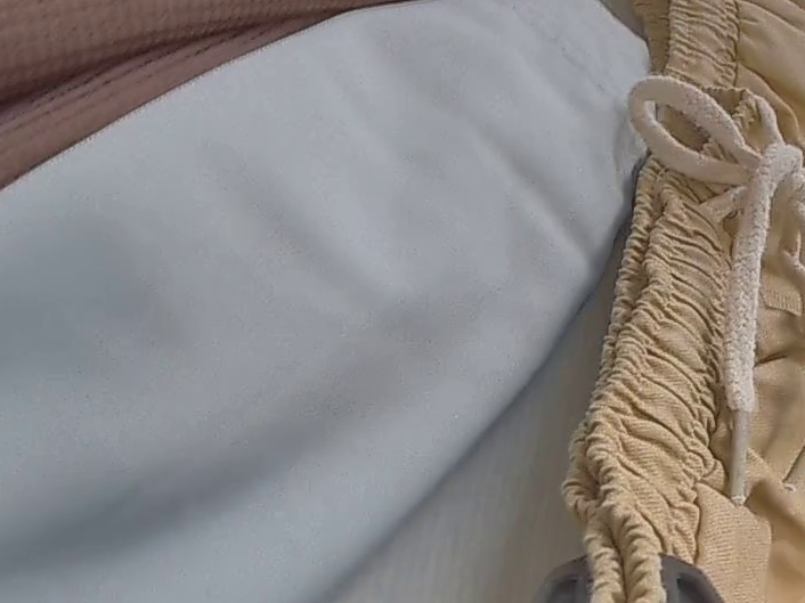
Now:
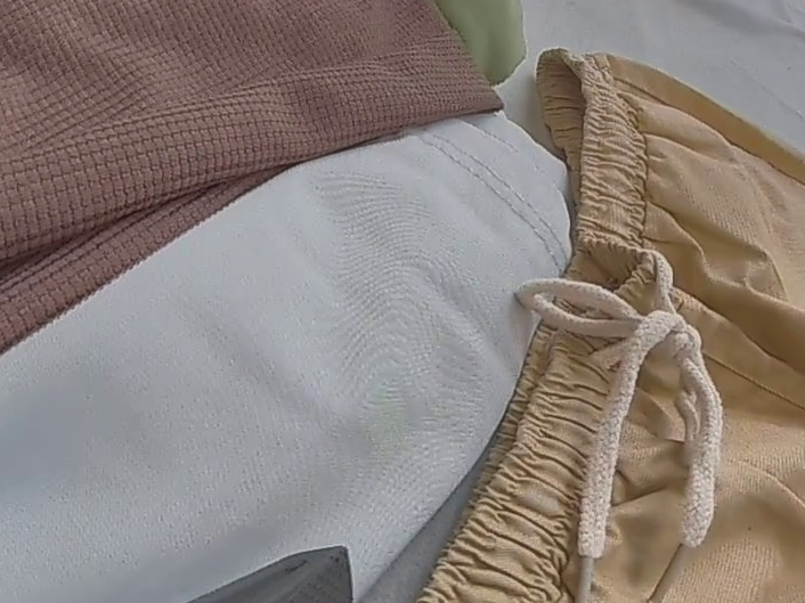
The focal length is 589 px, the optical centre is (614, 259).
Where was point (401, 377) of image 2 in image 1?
[465, 257]
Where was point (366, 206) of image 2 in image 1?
[428, 61]
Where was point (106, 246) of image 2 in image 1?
[117, 80]
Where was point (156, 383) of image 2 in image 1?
[169, 242]
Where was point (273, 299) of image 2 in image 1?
[317, 152]
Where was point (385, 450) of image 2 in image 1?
[444, 341]
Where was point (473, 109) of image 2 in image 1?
out of view
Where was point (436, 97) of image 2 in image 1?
out of view
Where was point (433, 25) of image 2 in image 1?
out of view
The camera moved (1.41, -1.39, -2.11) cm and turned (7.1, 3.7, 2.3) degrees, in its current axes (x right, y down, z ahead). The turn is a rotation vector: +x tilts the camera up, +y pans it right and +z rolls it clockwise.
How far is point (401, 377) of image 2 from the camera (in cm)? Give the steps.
Same point in image 1: (465, 257)
Lens distortion: too large to triangulate
Estimated depth ≈ 14.5 cm
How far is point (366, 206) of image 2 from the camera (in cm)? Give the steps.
Same point in image 1: (428, 61)
Lens distortion: too large to triangulate
Estimated depth ≈ 15.4 cm
